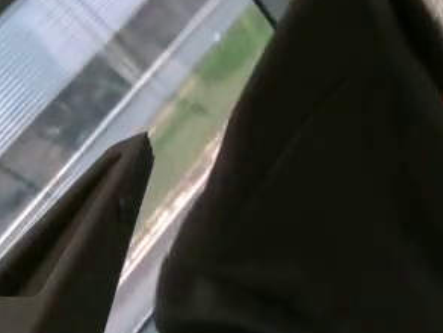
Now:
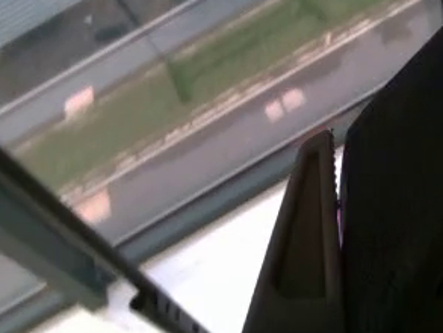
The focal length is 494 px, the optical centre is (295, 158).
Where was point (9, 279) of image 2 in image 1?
out of view
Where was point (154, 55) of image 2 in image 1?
hidden
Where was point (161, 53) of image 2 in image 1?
hidden
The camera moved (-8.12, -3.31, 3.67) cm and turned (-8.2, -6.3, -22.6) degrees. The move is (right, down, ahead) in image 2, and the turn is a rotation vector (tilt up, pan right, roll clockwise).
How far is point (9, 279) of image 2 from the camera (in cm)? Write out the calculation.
Match in image 1: out of view, so can't triangulate
Estimated depth ≈ 153.3 cm
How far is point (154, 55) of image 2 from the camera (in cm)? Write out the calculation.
Match in image 1: hidden, so can't triangulate
Estimated depth ≈ 131.5 cm
